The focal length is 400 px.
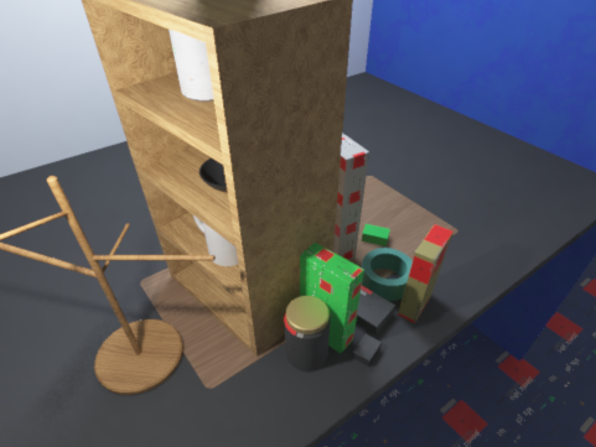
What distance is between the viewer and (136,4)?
44.7 cm

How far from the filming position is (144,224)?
3.303 feet

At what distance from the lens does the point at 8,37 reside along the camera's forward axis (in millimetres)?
1033

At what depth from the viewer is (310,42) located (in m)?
0.47

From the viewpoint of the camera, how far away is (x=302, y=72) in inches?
18.83

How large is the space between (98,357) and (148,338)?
8.6 cm

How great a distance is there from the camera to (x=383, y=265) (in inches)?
34.61

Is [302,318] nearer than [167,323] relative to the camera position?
Yes

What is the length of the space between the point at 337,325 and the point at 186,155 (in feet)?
1.30

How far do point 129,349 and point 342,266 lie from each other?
41.4 centimetres

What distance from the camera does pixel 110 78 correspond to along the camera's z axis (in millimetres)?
592

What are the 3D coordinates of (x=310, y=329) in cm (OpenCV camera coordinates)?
(2.0, 16.7, 61.7)

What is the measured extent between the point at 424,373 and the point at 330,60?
149.1 centimetres

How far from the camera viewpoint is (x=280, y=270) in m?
0.64

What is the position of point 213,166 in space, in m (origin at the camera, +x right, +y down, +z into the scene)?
(-0.135, -0.090, 0.659)

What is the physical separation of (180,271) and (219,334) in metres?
0.18

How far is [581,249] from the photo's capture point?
1.30 meters

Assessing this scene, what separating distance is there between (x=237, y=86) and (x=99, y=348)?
55.7 centimetres

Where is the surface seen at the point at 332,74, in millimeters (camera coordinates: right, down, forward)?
(44, -185, 518)
